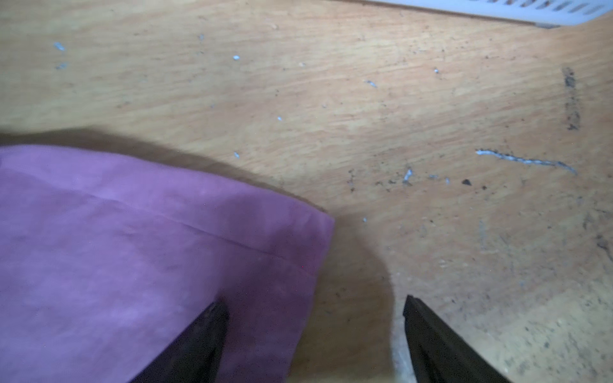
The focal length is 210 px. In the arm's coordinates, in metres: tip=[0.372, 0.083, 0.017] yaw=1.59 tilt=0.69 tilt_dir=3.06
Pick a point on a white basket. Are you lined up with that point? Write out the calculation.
White basket: pixel (550, 12)
Spot straight below the gripper: (308, 307)
Offset right in the image ≈ 0.147 m
Offset up in the image ≈ 0.160 m
Image right, in the arm's axes = (cos(yaw), sin(yaw)) = (cos(1.59), sin(1.59)) = (-0.019, 1.000)
Image up, in the arm's axes = (-sin(yaw), cos(yaw)) = (-1.000, -0.019)
Move = offset right * image right + offset up * image up = 0.147 * (-0.019, 1.000) + 0.160 * (-1.000, -0.019) = (-0.163, 0.144) m
Target = tip + move = (0.372, 0.083) + (-0.163, 0.144) = (0.209, 0.227) m
Length of the move = sqrt((-0.163)^2 + 0.144^2) = 0.217 m
Lined up (within 0.02 m)? 0.217 >= 0.02, so no
